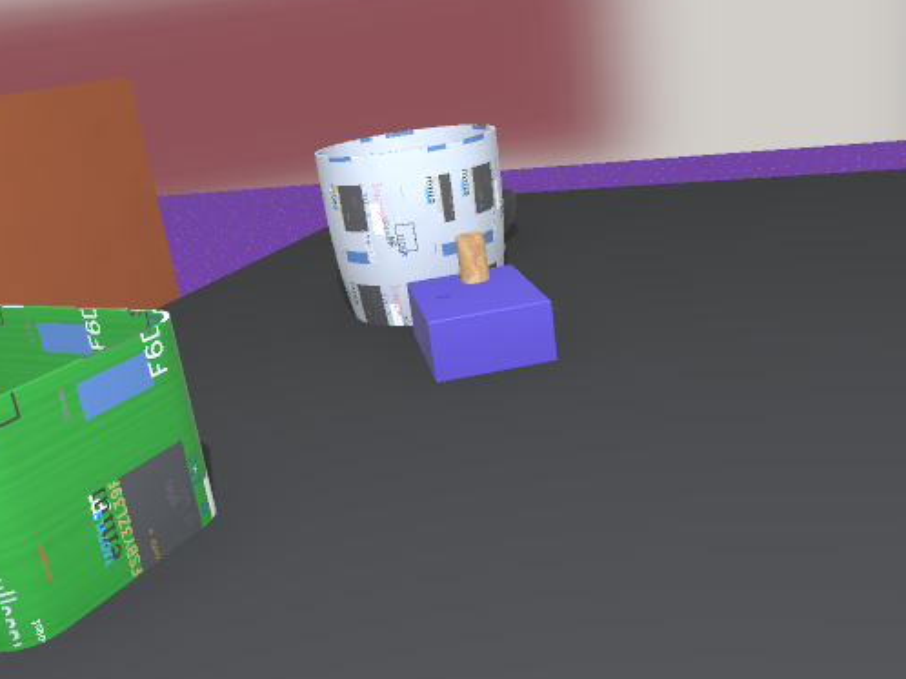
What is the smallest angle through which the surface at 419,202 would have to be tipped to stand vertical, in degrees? 1 deg
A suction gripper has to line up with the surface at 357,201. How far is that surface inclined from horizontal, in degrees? 89 deg
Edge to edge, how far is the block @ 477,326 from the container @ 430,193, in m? 0.008 meters
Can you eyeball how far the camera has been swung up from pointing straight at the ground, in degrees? 72 deg
